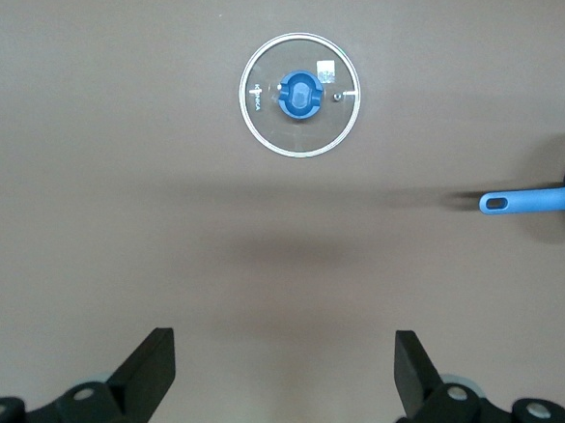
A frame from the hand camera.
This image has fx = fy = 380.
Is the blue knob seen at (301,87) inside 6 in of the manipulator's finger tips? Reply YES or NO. NO
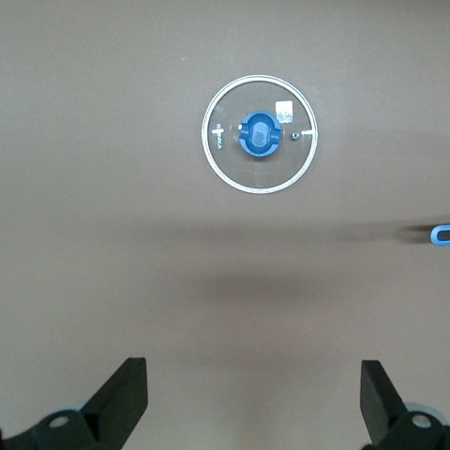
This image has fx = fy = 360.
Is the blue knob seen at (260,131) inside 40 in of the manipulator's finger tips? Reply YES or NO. YES
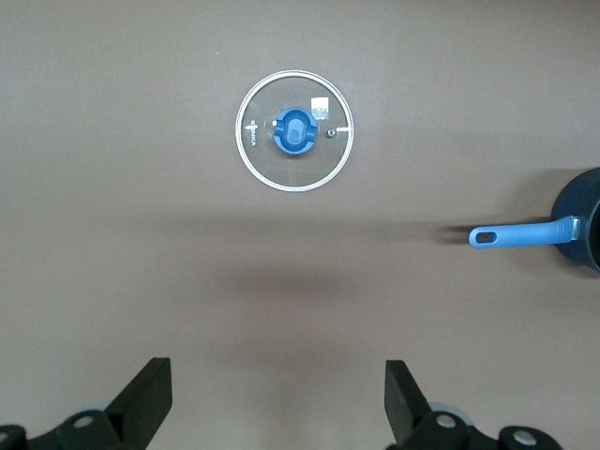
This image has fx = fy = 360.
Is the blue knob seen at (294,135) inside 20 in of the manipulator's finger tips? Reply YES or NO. YES
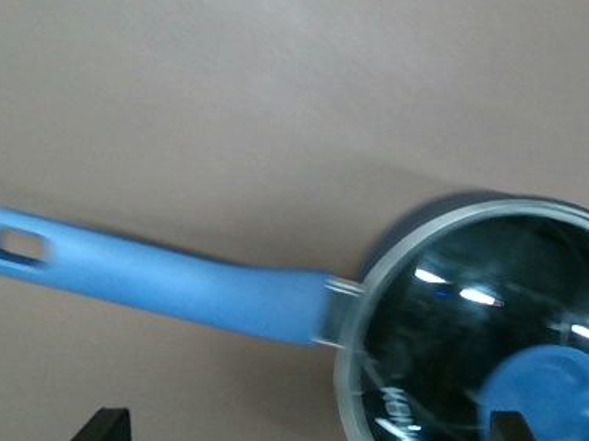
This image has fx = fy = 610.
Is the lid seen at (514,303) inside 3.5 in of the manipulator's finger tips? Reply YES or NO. NO
